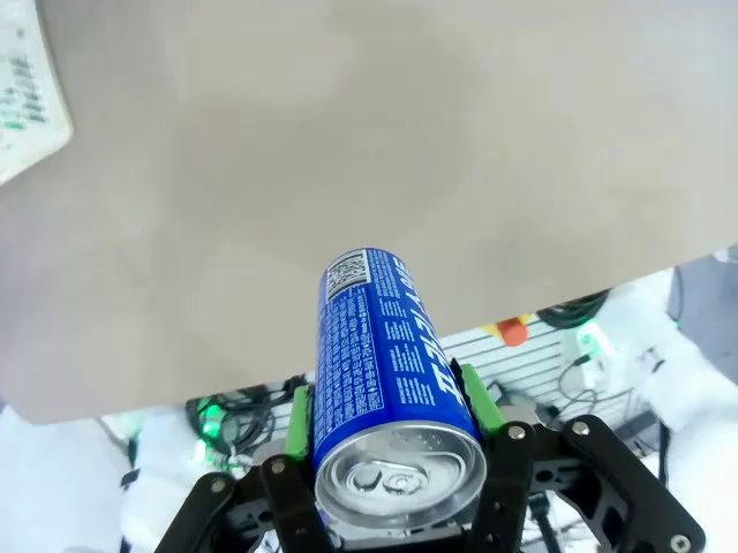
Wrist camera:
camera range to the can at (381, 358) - 12.7 centimetres
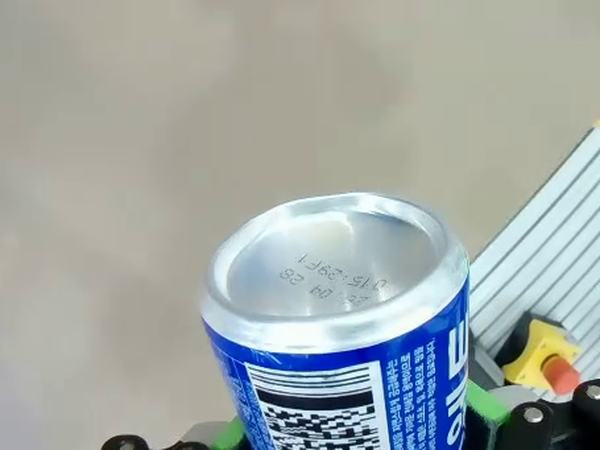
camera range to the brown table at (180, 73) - 27.9 centimetres
